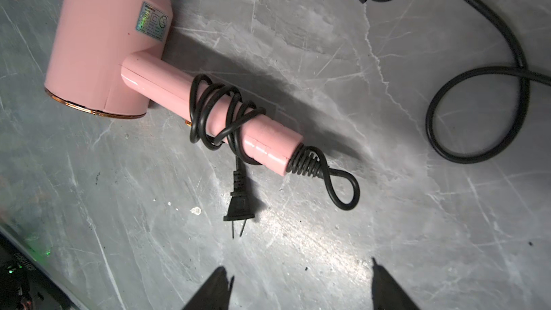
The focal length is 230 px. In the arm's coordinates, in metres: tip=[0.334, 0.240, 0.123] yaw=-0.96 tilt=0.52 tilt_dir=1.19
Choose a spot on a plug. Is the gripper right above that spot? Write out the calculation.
Plug: at (238, 204)
Where the gripper would land: (331, 207)
Error right in the picture ≈ -0.084 m
Error up in the picture ≈ -0.001 m
Picture right, in the arm's axes = (cos(yaw), sin(yaw)) = (cos(-0.96), sin(-0.96)) = (0.574, -0.819)
Picture up, in the arm's axes = (-sin(yaw), cos(yaw)) = (0.819, 0.574)
Move = error right × picture right + error up × picture up = -0.084 × (0.574, -0.819) + (-0.001) × (0.819, 0.574) = (-0.049, 0.068) m
Target = tip + move = (0.334, 0.240) + (-0.049, 0.068) = (0.285, 0.308) m
Distance to move = √((-0.049)² + 0.068²) = 0.084 m
Lined up (within 0.02 m)? 0.084 ≥ 0.02, so no
